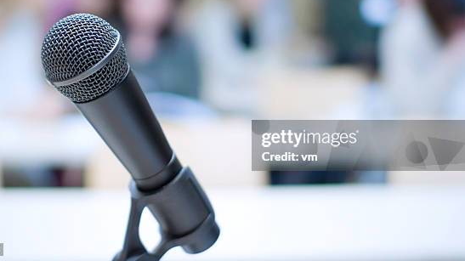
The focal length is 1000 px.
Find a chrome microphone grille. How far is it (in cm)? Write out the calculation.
Position in the image: (83, 57)
Endpoints: (59, 20), (107, 91)
Span in pixels = sqrt((107 - 59)^2 + (91 - 20)^2) = 86 px
Physical span ≈ 4.9 cm
Depth = focal length * physical span / span in pixels = 1000 * 4.9 / 86 = 57.0 cm
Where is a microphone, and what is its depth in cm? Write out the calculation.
Position in the image: (124, 119)
Endpoints: (59, 20), (206, 248)
Span in pixels = sqrt((206 - 59)^2 + (248 - 20)^2) = 271 px
Physical span ≈ 15.7 cm
Depth = focal length * physical span / span in pixels = 1000 * 15.7 / 271 = 57.9 cm
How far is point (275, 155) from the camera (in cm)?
68.7
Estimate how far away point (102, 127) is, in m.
0.582
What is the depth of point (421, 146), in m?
0.727
